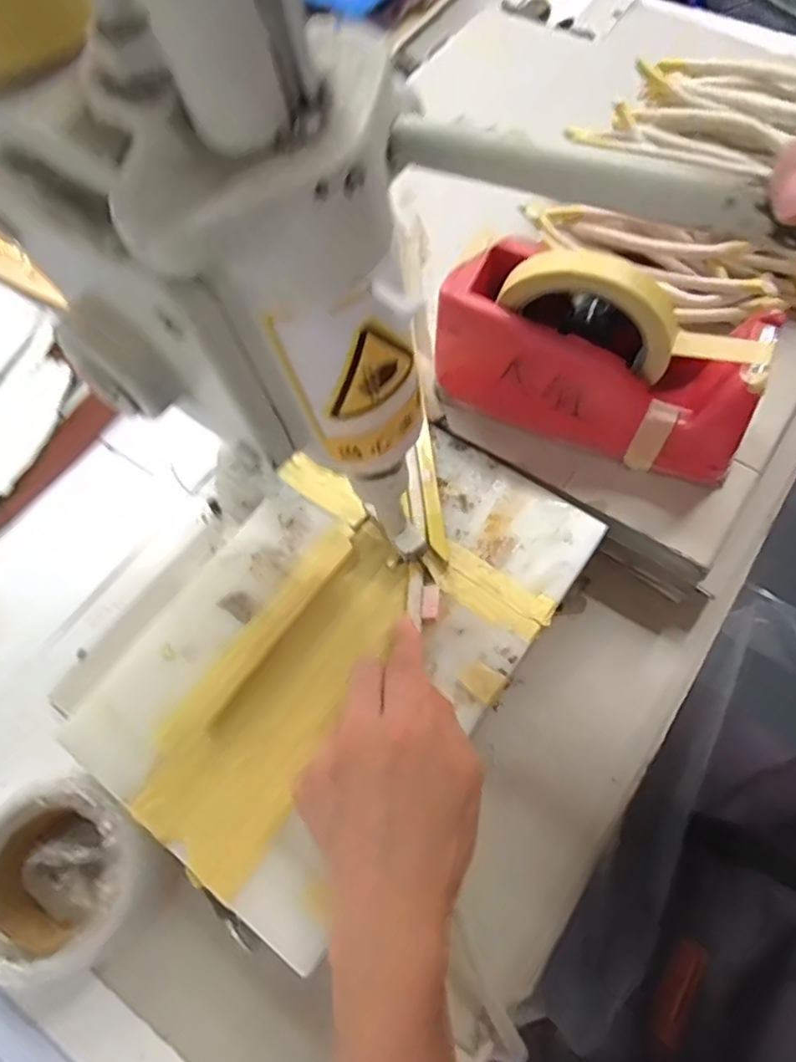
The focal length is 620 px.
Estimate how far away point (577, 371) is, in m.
0.34
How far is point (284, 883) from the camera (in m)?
0.37
